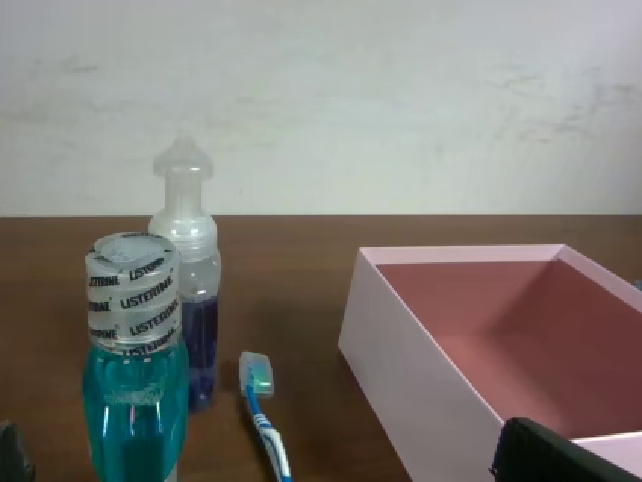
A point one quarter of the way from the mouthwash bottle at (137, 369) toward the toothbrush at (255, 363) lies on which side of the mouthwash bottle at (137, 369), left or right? right
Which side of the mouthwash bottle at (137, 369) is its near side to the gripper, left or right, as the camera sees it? right
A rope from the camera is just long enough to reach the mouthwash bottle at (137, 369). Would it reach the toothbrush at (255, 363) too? no
